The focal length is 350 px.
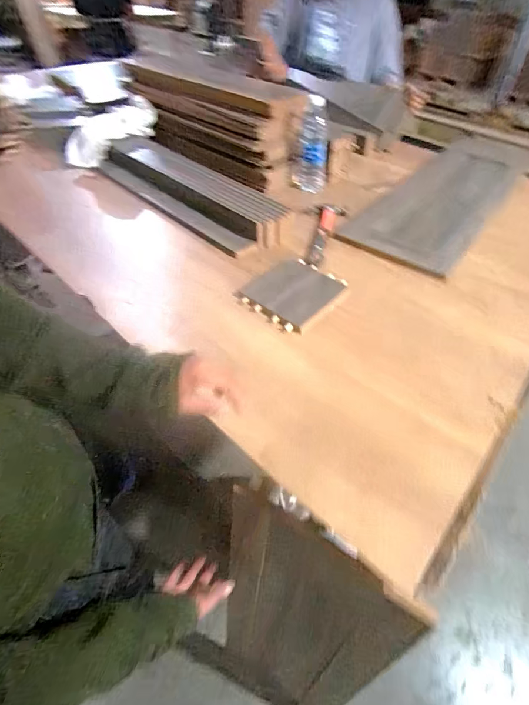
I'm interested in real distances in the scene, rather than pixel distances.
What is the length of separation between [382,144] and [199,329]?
99.6 cm

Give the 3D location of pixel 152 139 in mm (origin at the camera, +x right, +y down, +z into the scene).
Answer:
(-333, -673, 1100)

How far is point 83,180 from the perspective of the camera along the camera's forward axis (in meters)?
1.026

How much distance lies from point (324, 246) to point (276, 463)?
0.520 metres

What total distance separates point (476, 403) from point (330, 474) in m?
0.238

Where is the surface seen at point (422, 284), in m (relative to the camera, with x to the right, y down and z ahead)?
(0.332, -0.145, 0.678)

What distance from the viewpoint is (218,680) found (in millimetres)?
1008

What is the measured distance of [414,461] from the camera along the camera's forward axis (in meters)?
0.424

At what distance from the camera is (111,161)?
1031 mm

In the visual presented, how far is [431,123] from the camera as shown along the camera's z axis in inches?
82.28

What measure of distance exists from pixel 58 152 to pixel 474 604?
75.02 inches

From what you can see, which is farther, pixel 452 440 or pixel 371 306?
pixel 371 306

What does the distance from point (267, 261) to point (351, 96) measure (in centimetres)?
103.4

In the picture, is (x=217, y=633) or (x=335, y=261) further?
(x=217, y=633)

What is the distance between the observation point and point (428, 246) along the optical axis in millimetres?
738

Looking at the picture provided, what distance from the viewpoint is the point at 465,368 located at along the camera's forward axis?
516 millimetres

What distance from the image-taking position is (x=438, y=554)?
355 millimetres

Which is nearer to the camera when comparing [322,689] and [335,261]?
[335,261]

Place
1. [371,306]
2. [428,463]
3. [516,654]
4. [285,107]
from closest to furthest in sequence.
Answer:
1. [428,463]
2. [371,306]
3. [285,107]
4. [516,654]

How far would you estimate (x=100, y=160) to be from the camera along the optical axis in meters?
1.048

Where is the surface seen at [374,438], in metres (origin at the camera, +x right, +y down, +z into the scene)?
(0.153, 0.112, 0.455)

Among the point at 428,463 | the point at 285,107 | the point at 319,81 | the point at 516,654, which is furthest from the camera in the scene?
the point at 319,81

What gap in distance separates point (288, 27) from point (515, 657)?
7.465 feet
